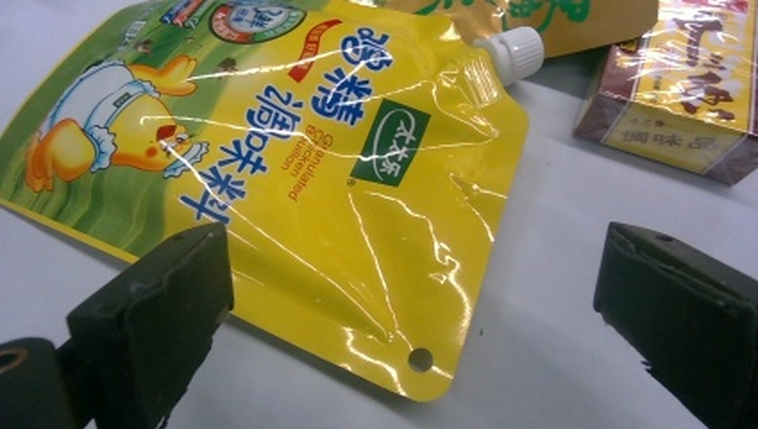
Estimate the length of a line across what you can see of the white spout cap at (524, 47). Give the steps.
Real size ≈ 2.2 cm
Opposite edges: (493, 62), (541, 40)
Size in the image = sqrt((541 - 493)^2 + (62 - 40)^2) = 53 px
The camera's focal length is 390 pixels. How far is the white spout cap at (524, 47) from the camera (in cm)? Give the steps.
Depth = focal length * real size / size in the image = 390 * 2.2 / 53 = 16.2 cm
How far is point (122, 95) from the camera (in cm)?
15.1
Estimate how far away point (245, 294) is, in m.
0.122
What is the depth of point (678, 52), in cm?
14.6
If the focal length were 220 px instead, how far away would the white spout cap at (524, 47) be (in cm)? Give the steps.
Depth = focal length * real size / size in the image = 220 * 2.2 / 53 = 9.1 cm
